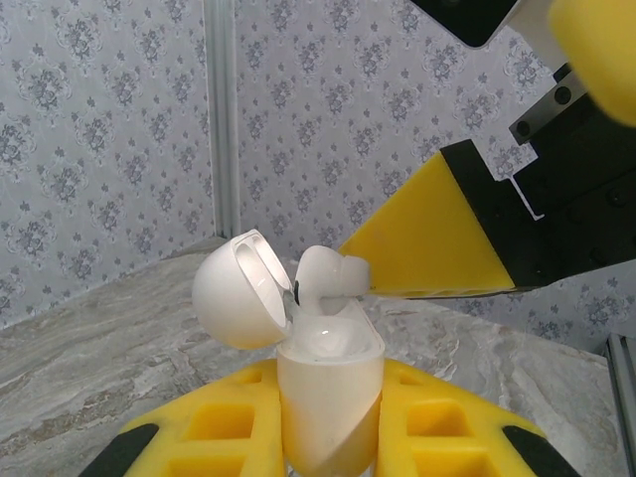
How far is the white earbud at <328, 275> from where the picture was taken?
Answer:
About 10.6 cm.
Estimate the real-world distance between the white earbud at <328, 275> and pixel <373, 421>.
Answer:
Roughly 4.3 cm in a straight line.
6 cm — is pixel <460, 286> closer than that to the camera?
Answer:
no
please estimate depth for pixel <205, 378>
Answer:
Close to 45.0 cm.
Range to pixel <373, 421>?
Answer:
Looks like 7.1 cm.
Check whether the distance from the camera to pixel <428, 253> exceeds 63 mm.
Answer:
yes
